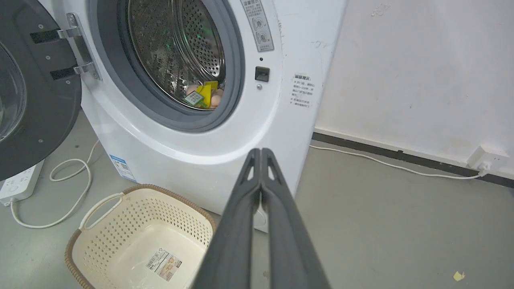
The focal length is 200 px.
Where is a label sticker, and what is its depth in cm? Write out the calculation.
Position in the image: (165, 263)
Edge pixels: (152, 255), (176, 272)
Apparent span = √((176 - 152)² + (272 - 255)²) = 29 px
Physical span ≈ 8.2 cm
Distance from the camera = focal length × physical span / apparent span = 200 × 8.2 / 29 = 56.6 cm
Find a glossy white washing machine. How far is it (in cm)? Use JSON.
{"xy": [158, 47], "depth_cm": 52.8}
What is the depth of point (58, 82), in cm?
40.2
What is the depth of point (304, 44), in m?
0.249
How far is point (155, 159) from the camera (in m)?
0.547
